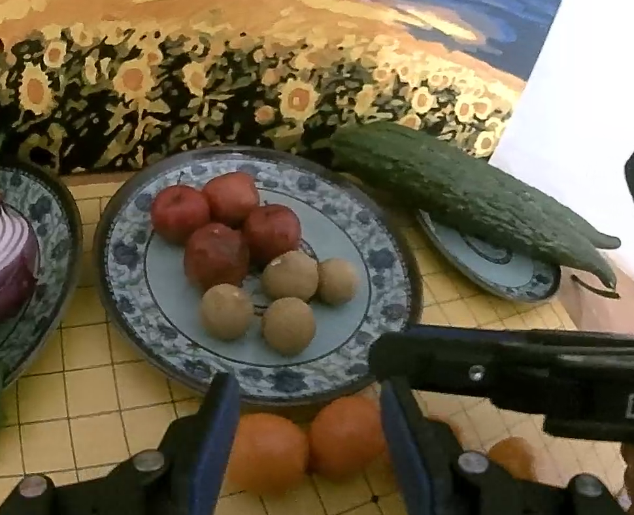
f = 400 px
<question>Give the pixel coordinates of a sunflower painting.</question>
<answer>219,0</answer>
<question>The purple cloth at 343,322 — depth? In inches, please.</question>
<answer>No purple cloth visible</answer>
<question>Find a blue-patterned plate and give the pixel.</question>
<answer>167,320</answer>
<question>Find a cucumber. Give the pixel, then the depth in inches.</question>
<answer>468,193, 10.1in</answer>
